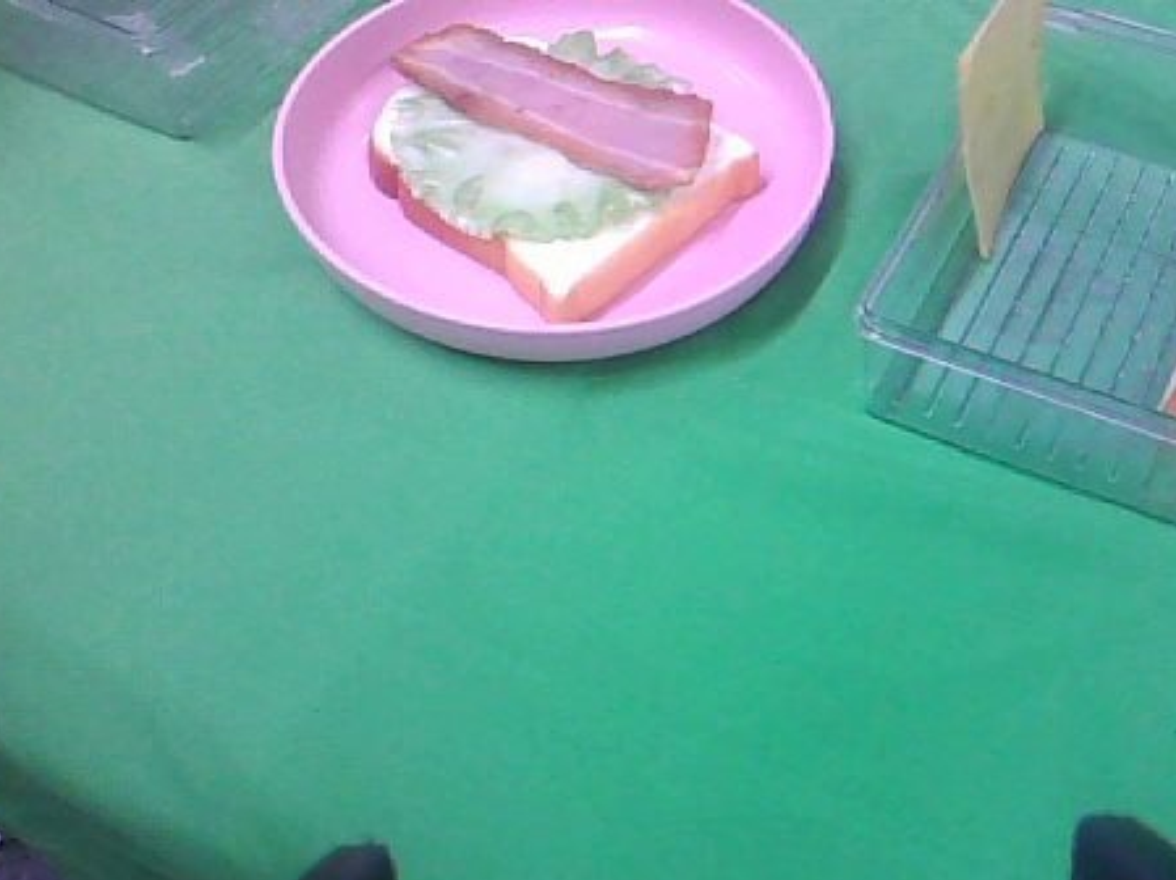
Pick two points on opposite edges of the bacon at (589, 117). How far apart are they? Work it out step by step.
True size ≈ 12.9 cm
Edge pixels: (397, 57), (704, 153)
Apparent size = √((704 - 397)² + (153 - 57)²) = 322 px
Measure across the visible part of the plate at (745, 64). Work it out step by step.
True size ≈ 19.7 cm
Edge pixels: (276, 180), (826, 180)
Apparent size = 826 - 276 = 550 px
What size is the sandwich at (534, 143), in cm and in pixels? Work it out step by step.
True size ≈ 13.5 cm
Edge pixels: (404, 49), (680, 248)
Apparent size = √((680 - 404)² + (248 - 49)²) = 340 px
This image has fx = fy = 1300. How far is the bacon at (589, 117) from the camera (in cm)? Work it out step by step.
Distance = focal length · true size / apparent size = 1300 · 12.9 / 322 = 52.1 cm
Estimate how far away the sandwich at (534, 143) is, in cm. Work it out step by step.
Distance = focal length · true size / apparent size = 1300 · 13.5 / 340 = 51.6 cm
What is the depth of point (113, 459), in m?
0.437
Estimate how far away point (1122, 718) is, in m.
0.388
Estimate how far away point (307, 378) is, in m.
0.457
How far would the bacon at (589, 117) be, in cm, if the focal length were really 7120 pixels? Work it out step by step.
Distance = focal length · true size / apparent size = 7120 · 12.9 / 322 = 285.2 cm
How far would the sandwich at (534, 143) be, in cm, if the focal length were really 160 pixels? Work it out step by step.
Distance = focal length · true size / apparent size = 160 · 13.5 / 340 = 6.4 cm
